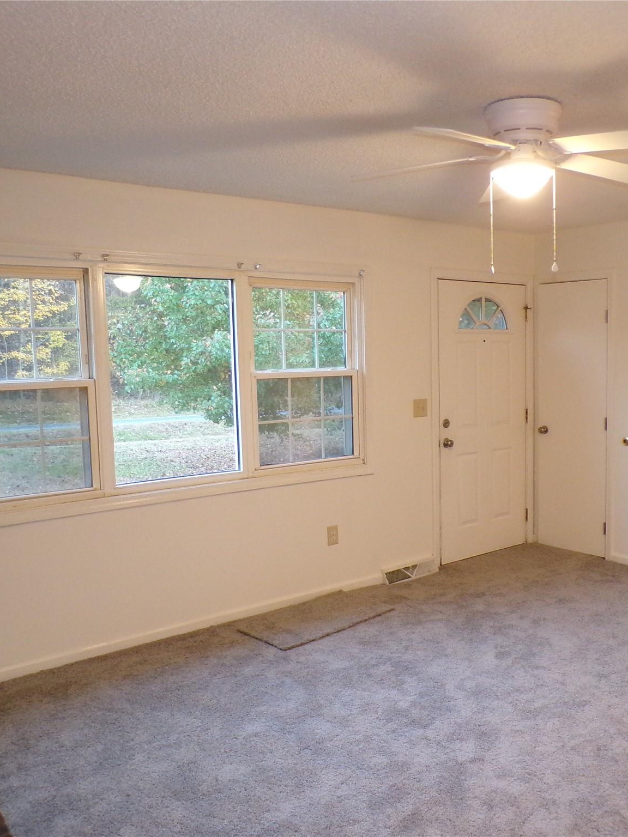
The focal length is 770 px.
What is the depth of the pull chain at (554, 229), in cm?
256.7
